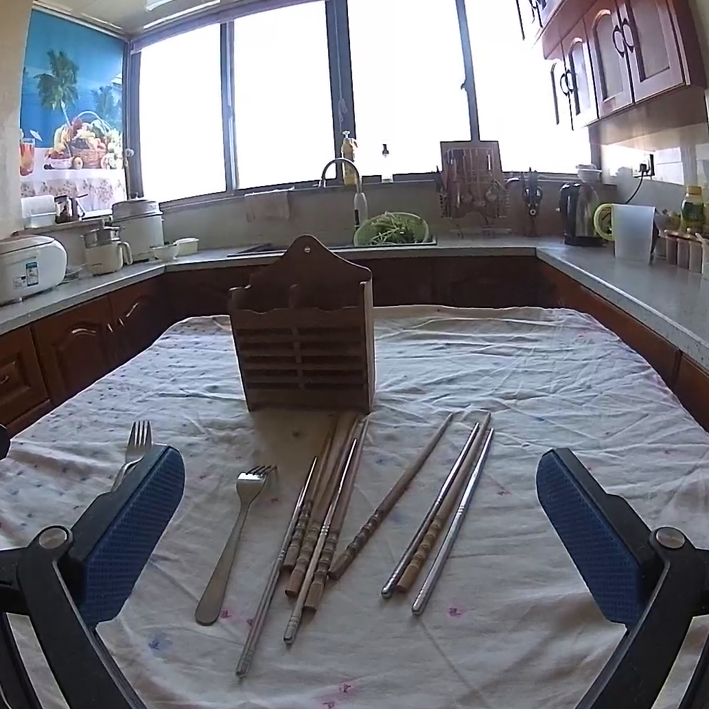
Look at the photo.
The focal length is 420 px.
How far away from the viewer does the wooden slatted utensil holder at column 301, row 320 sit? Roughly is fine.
43 cm or so.

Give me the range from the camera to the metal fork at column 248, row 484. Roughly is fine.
It's roughly 31 cm from the lens.

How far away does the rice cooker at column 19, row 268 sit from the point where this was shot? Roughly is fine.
Around 107 cm.

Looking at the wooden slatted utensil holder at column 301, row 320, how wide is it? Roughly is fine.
I'd put it at 15 cm.

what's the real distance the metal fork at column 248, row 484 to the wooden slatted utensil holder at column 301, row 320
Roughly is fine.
Roughly 18 cm in a straight line.

